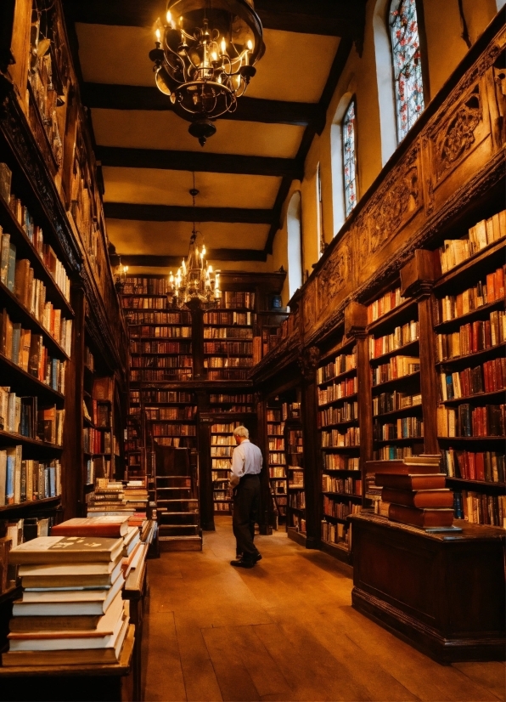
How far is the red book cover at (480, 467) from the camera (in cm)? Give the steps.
Endpoints: (480, 452), (479, 481)
Actual span ≈ 18.4 cm
Span in pixels = sqrt((480 - 479)^2 + (481 - 452)^2) = 29 px
Focal length ≈ 580 px
Depth = focal length * actual span / span in pixels = 580 * 18.4 / 29 = 368.0 cm
